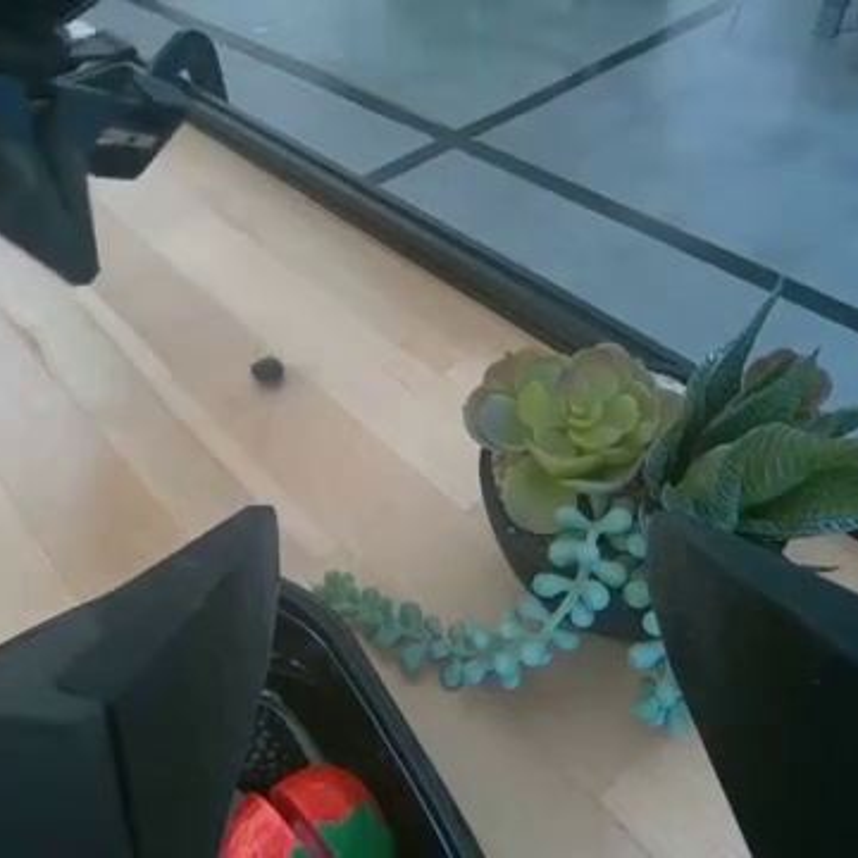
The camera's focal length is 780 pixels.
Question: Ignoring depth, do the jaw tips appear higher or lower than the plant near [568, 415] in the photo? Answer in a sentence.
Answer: The jaw tips are lower in the photo.

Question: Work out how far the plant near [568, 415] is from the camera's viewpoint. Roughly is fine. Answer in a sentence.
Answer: The plant near [568, 415] sits about 25cm away.

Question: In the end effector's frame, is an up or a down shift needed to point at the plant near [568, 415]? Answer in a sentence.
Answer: Go down.

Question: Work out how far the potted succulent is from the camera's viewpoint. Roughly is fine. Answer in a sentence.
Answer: The potted succulent sits about 24cm away.

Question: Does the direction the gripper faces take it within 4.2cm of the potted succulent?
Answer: Nope.

